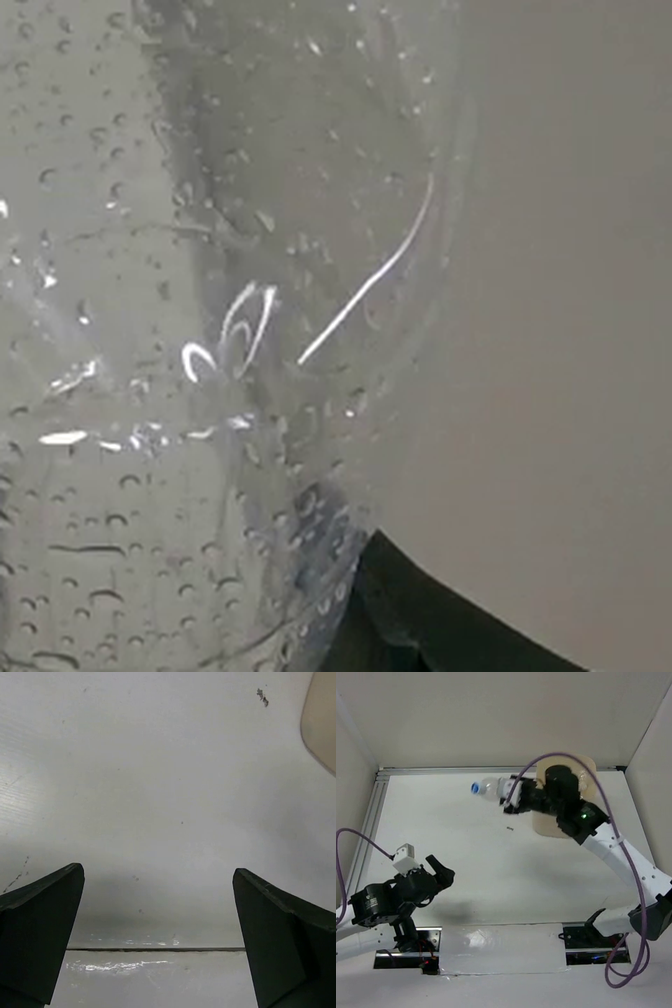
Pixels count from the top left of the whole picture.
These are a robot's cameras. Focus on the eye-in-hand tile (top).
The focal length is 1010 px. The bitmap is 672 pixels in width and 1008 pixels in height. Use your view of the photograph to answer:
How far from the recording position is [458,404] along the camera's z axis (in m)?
0.646

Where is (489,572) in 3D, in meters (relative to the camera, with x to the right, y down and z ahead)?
(0.092, 0.147, 0.636)

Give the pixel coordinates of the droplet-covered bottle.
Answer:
(111, 203)

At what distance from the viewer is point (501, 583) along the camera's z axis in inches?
24.84

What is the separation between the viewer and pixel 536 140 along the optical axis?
61.2 centimetres

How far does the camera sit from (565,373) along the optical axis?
0.606m

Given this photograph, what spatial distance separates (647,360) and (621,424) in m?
0.038

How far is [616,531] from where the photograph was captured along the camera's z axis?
0.590 m

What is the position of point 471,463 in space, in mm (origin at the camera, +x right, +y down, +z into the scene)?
(81, 79, 641)

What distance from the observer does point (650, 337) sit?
579 mm

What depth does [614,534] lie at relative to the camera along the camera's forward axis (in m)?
0.591

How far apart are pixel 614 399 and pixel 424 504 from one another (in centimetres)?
14.1

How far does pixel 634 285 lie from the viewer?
583 mm
